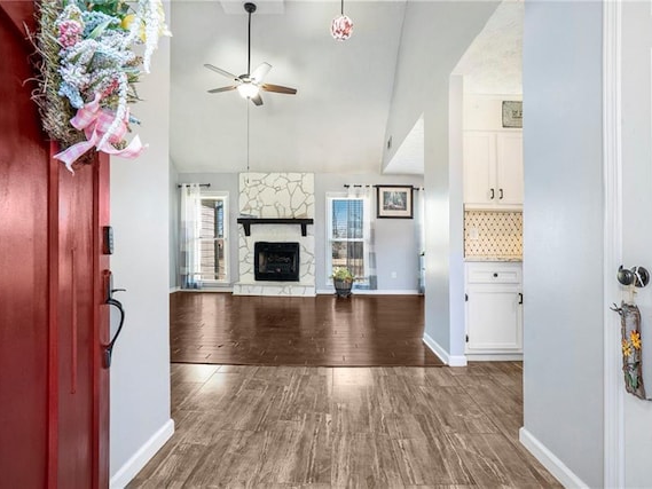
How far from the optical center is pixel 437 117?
327cm

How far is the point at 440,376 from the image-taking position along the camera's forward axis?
2.74 meters

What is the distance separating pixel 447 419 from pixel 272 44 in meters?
5.55

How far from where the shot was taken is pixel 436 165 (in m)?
3.36

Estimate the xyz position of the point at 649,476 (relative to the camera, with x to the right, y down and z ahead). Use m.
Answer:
(1.08, 0.78, 1.12)

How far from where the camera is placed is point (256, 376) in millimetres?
2798

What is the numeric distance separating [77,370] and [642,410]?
1.82m

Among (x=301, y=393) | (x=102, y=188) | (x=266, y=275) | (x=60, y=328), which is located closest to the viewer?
(x=60, y=328)

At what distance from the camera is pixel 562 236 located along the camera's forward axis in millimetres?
1527

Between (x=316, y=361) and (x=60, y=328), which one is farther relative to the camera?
(x=316, y=361)

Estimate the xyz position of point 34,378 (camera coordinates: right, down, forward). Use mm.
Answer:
(-720, 333, 900)

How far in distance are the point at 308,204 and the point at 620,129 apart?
6403 mm

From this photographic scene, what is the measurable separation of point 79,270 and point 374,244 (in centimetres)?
646

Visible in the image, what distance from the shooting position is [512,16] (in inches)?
85.3

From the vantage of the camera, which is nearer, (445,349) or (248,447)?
(248,447)

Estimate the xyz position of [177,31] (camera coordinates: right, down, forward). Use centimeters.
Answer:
(-222, -319, 534)

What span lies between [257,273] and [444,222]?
5006 mm

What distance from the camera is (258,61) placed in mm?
5661

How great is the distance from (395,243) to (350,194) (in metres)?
1.42

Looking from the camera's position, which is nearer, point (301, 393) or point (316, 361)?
point (301, 393)

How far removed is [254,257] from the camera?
742 centimetres

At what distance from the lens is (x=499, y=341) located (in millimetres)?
3022

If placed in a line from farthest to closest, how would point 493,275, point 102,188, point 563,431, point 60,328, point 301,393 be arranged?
point 493,275, point 301,393, point 563,431, point 102,188, point 60,328
